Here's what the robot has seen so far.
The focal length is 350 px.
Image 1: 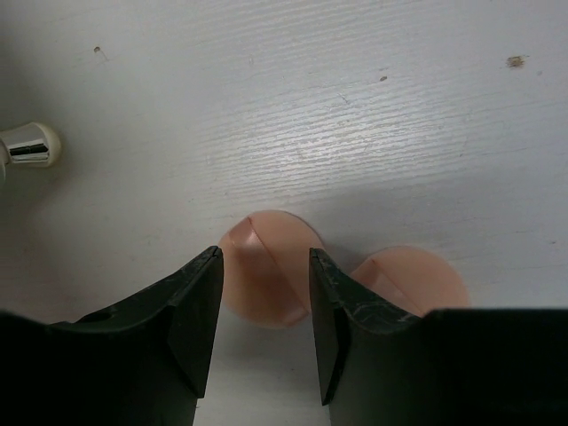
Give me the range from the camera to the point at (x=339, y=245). 0.173 meters
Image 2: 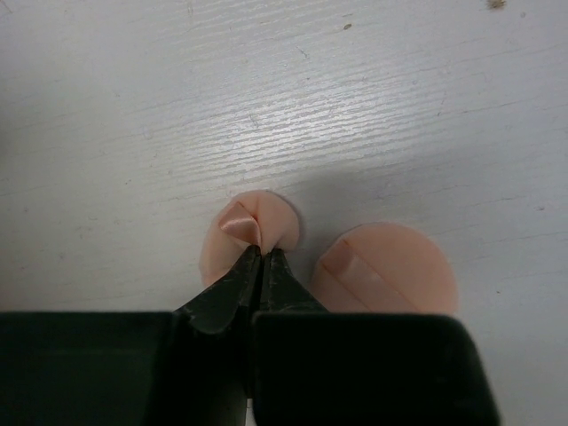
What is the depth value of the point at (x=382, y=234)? 0.140 meters
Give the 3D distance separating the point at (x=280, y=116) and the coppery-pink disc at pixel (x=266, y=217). 0.042 meters
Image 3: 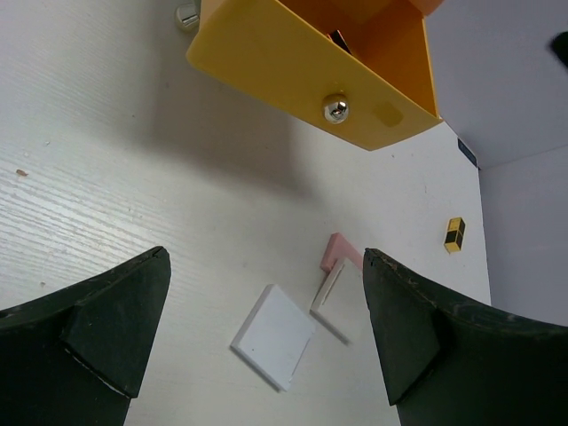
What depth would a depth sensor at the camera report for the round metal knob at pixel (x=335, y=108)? 0.271 meters
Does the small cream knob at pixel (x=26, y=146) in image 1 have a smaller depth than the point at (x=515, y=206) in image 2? no
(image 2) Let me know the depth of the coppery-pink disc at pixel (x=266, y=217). 0.142 meters
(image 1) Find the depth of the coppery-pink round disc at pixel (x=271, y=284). 0.172 meters
